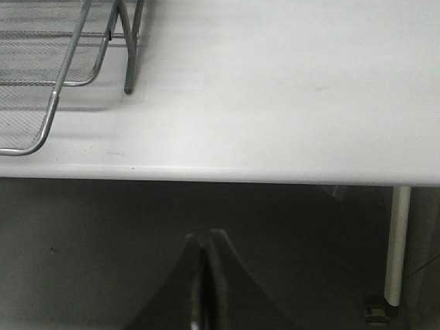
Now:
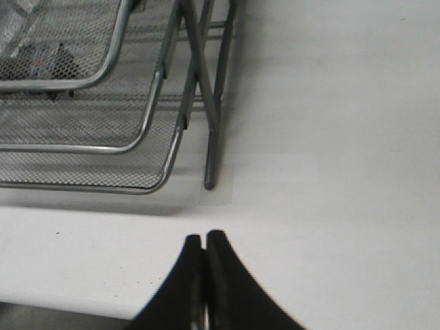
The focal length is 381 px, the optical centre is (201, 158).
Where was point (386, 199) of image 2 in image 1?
[243, 96]
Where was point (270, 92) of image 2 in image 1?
[172, 36]
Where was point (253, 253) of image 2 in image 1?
[157, 129]
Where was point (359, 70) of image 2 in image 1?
[232, 24]
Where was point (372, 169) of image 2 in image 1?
[236, 80]
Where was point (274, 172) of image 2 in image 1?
[173, 83]
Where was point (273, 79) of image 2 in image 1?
[175, 28]
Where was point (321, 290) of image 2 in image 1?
[200, 145]
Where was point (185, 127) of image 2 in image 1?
[111, 39]
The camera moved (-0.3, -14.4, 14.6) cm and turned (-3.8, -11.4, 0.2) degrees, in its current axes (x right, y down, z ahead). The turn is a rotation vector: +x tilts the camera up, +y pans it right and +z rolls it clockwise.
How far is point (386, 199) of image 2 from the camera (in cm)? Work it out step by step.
Same point in image 1: (243, 96)
Lens distortion: small
Corrected for the turn = (243, 96) rotated by (3.8, 11.4, -0.2) degrees = (323, 66)
Parallax in y = 66 − 199 = -133 px
Pixels from centre = 66 − 158 = -92 px
Depth = (focal length × move down − pixels from centre × move ahead) / parallax = (381 × (-14.4) − (-92) × 14.6) / (-133) = (-5486.4 − (-1343.2)) / (-133) = -4143.2 / (-133) = 31.2 cm
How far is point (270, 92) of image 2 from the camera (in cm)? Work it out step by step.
Same point in image 1: (172, 36)
Lens distortion: small
Corrected for the turn = (172, 36) rotated by (3.8, 11.4, -0.2) degrees = (248, 7)
Parallax in y = 7 − 92 = -85 px
Pixels from centre = 7 − 158 = -151 px
Depth = (focal length × move down − pixels from centre × move ahead) / parallax = (381 × (-14.4) − (-151) × 14.6) / (-85) = (-5486.4 − (-2204.6)) / (-85) = -3281.8 / (-85) = 38.6 cm
